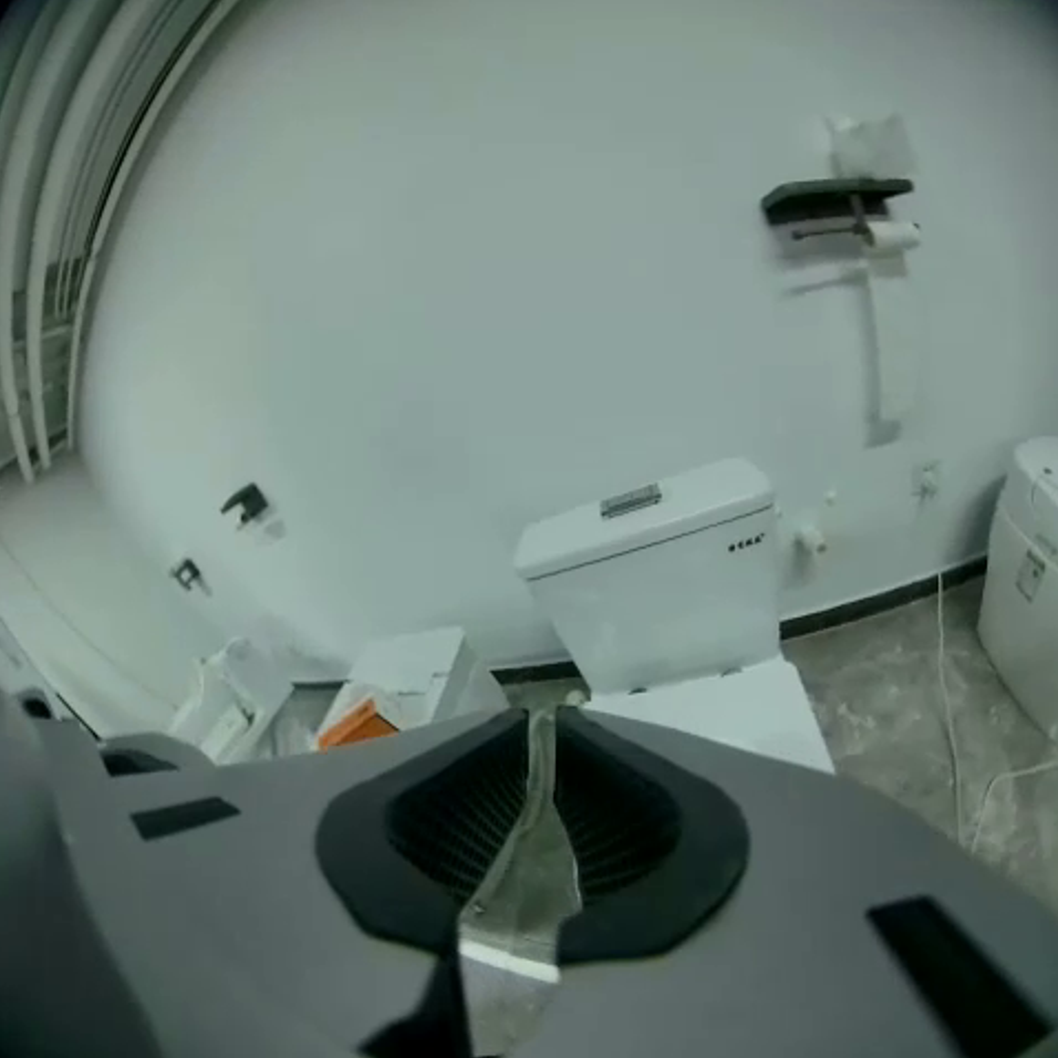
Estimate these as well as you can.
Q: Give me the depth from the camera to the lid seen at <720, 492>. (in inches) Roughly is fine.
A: 16 in
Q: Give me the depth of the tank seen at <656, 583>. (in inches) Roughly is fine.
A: 18 in
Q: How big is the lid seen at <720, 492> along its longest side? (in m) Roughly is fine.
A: 0.36 m
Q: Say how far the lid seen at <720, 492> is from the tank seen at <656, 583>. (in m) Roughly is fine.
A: 0.15 m
